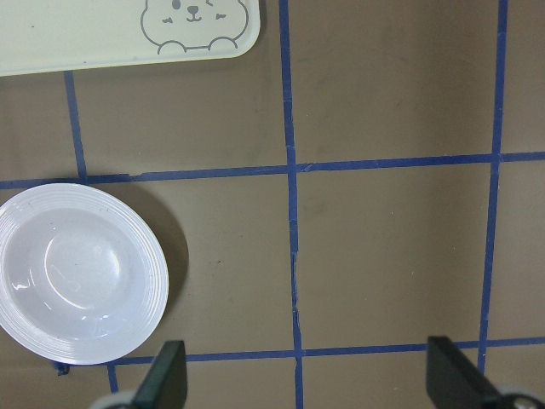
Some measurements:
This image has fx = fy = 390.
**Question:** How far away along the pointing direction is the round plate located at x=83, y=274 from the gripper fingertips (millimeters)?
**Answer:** 316mm

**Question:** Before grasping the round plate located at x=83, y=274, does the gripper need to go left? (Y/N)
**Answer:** Y

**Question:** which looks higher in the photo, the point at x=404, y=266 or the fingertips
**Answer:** the point at x=404, y=266

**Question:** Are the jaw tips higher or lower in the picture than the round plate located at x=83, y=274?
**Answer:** lower

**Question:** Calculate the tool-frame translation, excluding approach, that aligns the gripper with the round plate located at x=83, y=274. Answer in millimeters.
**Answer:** 245mm left, 57mm down

